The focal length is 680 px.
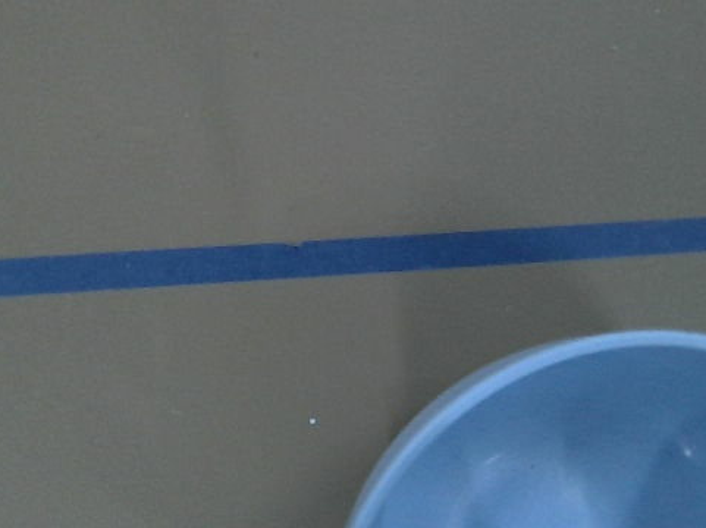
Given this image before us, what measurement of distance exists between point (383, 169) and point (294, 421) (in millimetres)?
75

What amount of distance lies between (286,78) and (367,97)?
2.2 cm

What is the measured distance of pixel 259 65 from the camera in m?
0.18

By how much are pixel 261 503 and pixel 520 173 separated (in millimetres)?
118

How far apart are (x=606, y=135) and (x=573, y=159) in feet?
0.04

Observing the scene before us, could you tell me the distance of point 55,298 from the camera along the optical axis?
0.18 m

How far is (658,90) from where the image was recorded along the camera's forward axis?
196 millimetres

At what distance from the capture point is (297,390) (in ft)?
0.62

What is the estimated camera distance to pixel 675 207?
19.9 centimetres

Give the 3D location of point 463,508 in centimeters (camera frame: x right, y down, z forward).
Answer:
(3.0, 6.7, 18.6)

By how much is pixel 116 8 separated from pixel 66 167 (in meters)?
0.04

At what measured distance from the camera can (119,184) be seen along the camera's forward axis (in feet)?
0.59

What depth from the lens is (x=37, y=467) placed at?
0.597 ft

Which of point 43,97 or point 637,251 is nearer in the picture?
point 43,97

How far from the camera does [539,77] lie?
0.19 meters

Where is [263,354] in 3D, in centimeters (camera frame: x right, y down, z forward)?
(-2.5, 2.5, 18.8)

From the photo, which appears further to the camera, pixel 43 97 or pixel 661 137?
pixel 661 137

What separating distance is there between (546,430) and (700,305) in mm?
62

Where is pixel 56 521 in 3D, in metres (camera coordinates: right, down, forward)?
(-0.081, 0.071, 0.183)

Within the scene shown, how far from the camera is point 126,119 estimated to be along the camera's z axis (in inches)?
7.08

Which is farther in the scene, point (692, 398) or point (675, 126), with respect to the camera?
point (675, 126)
